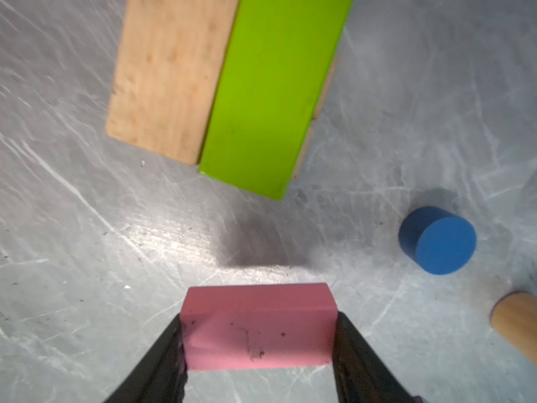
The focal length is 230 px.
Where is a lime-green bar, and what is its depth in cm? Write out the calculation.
Location: (284, 35)
Edge pixels: (222, 69), (316, 101)
Size in pixels = sqrt((316 - 222)^2 + (101 - 69)^2) = 99 px
Real size: about 2.9 cm
Depth = focal length * real size / size in pixels = 230 * 2.9 / 99 = 6.7 cm
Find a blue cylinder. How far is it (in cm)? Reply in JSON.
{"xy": [437, 237], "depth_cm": 11.0}
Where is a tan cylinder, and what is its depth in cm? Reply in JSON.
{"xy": [522, 323], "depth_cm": 12.4}
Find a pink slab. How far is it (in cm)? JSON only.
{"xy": [249, 326], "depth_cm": 8.7}
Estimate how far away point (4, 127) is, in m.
0.111
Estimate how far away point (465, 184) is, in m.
0.120
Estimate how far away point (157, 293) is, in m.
0.134
